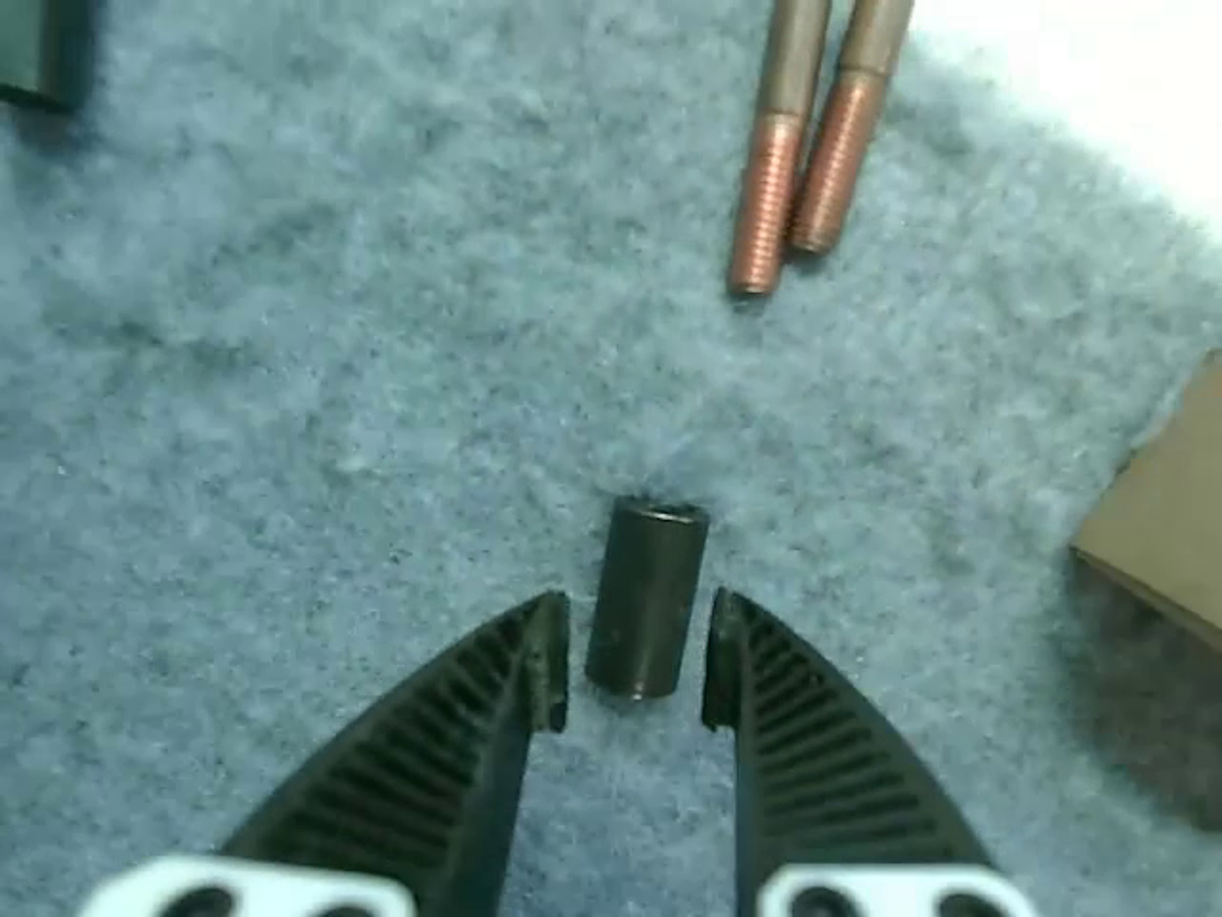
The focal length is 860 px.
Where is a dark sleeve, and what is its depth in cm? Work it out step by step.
Location: (648, 593)
Edges: (628, 695), (662, 506)
Apparent size = sqrt((662 - 628)**2 + (695 - 506)**2) = 192 px
True size ~ 3.5 cm
Distance from the camera = focal length * true size / apparent size = 860 * 3.5 / 192 = 15.7 cm
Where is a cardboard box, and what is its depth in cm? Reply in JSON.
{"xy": [1167, 528], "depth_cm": 13.9}
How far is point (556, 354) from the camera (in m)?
0.159
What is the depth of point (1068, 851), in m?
0.172
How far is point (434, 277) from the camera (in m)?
0.157
